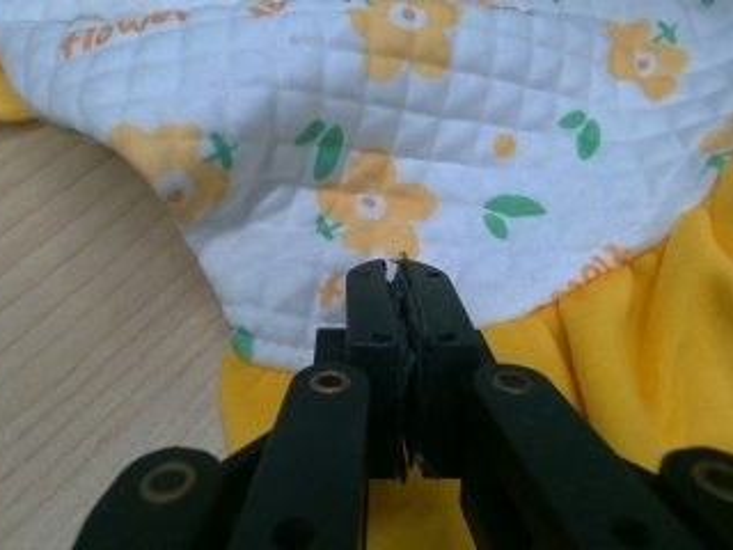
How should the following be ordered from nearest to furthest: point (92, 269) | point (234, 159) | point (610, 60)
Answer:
point (234, 159), point (92, 269), point (610, 60)

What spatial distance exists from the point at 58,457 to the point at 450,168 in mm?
112

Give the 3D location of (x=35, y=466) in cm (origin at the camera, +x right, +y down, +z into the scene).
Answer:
(-7.4, 4.3, 10.6)

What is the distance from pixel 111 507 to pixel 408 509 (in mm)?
53

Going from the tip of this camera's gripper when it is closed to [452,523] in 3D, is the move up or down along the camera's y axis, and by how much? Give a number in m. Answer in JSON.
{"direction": "down", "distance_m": 0.036}

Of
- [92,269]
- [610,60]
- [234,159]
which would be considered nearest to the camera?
[234,159]

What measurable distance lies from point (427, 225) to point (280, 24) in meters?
0.061

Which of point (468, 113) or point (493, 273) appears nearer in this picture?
point (493, 273)

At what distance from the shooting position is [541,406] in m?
0.067

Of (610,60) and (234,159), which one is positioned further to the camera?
(610,60)

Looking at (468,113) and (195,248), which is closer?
(195,248)

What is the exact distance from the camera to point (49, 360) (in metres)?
0.116

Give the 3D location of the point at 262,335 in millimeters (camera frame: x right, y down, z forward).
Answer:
(-21, 12, 99)

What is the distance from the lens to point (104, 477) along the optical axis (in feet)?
0.348

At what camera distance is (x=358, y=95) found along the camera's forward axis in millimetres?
123

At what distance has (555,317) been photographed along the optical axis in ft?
0.399

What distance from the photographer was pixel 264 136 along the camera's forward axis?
0.101 meters

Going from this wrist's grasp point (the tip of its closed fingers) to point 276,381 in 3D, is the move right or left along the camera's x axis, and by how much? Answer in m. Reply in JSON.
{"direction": "left", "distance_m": 0.022}

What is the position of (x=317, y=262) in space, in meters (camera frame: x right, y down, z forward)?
(-0.011, -0.003, 0.106)

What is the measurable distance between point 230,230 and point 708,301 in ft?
0.368

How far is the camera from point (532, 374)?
73 mm

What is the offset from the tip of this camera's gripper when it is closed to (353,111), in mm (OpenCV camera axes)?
(-7, -45, 1)

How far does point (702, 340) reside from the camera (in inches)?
4.66

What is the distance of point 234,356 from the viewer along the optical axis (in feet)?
0.354

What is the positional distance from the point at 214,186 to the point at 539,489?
7.9 cm

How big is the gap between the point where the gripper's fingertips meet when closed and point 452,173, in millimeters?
36

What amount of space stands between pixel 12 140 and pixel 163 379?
0.299ft
